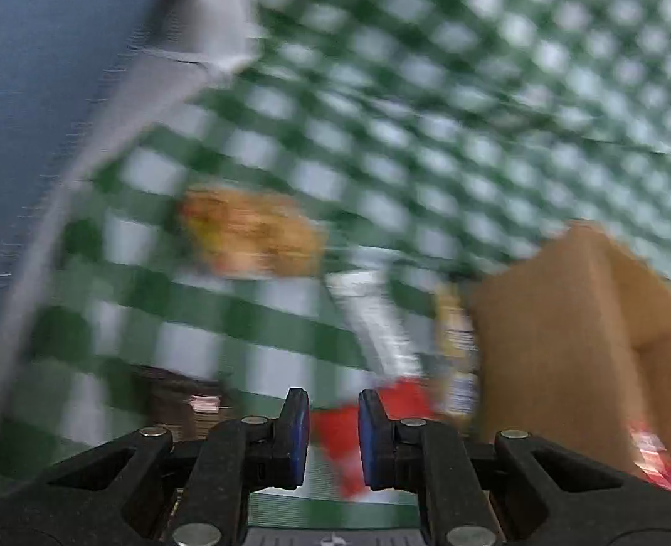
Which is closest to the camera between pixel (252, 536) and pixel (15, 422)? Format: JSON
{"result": "pixel (252, 536)"}
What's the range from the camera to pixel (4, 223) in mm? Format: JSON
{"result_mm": 172}
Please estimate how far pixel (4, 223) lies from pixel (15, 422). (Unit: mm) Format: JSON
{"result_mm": 89}
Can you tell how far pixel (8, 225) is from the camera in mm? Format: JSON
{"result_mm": 182}
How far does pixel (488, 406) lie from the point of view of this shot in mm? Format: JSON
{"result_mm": 343}
